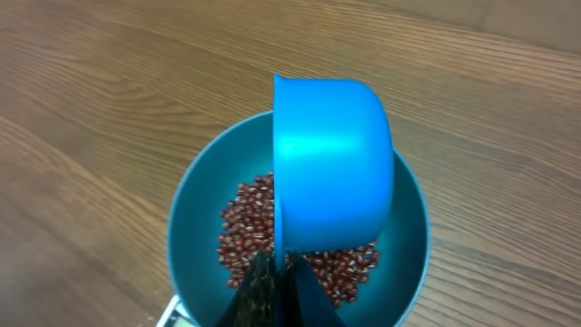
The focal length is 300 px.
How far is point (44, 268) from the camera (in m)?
0.302
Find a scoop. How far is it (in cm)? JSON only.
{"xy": [331, 136], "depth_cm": 10.7}
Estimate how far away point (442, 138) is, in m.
0.308
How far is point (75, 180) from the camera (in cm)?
34.2
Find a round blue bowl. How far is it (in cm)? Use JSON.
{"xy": [234, 159], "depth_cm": 24.0}
